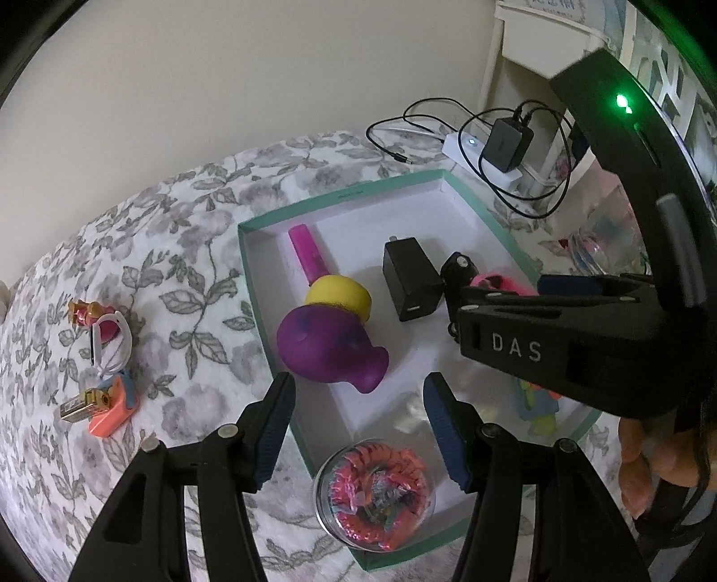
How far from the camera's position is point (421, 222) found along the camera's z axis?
0.262 metres

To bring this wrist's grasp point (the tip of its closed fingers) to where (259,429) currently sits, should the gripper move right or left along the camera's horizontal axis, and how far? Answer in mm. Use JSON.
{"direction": "left", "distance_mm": 29}

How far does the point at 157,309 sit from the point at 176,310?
2.7 cm

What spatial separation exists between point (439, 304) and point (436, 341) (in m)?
0.032

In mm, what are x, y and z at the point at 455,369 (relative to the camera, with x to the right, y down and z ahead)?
(73, 46, 194)

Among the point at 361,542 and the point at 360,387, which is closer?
the point at 361,542

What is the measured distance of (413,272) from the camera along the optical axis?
0.187 meters

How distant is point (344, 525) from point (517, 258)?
24.7 centimetres

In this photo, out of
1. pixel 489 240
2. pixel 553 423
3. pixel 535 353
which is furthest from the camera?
pixel 489 240

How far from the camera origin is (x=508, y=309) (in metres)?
0.088

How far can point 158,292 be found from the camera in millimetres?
227

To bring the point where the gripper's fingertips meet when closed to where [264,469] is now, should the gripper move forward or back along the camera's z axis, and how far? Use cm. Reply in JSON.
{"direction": "back", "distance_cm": 6.4}

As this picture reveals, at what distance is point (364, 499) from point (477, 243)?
240 mm

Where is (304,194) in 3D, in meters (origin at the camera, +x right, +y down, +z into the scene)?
(-0.059, -0.126, 0.285)

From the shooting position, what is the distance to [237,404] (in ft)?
0.600

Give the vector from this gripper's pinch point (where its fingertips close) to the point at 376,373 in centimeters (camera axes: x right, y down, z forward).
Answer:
(1.2, 0.5, 3.3)

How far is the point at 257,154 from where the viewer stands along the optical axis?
33.3cm

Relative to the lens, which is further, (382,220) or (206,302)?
(382,220)

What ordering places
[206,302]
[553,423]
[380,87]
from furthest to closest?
[380,87], [206,302], [553,423]

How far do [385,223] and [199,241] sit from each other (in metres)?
0.197

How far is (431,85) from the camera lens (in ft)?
1.153

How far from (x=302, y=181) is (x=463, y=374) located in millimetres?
256

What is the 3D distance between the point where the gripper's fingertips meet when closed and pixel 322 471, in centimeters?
5.6

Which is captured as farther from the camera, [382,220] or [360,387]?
[382,220]

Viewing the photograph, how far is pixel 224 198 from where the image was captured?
0.281m

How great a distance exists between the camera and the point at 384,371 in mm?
165

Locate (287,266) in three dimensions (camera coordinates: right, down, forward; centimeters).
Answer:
(-6.1, -3.7, 23.6)
